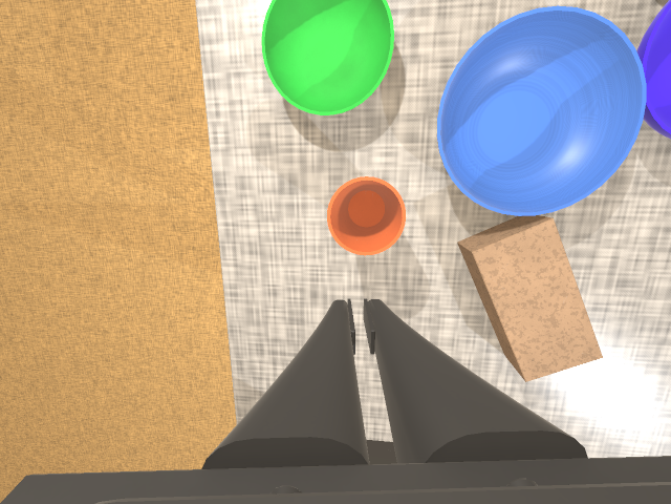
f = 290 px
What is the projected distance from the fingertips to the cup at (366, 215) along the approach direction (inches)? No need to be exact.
9 in.

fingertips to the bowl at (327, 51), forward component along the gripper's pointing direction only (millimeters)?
237 mm.

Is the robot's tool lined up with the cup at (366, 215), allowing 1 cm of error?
No.

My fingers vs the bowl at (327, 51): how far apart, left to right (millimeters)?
Left 12 mm.

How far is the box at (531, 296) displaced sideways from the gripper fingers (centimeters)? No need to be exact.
Right 18 cm.

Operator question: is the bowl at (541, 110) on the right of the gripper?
Yes.

